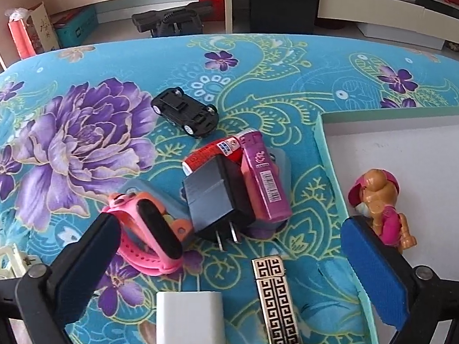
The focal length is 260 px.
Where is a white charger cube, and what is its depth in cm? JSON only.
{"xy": [189, 318], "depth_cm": 12.9}
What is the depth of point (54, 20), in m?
1.183
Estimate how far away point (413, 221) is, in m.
0.181
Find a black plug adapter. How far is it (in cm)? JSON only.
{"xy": [218, 198], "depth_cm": 17.2}
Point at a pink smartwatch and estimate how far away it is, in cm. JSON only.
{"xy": [139, 214], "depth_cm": 15.5}
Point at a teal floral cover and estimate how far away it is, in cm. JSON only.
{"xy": [67, 124], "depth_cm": 27.4}
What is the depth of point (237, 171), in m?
0.199
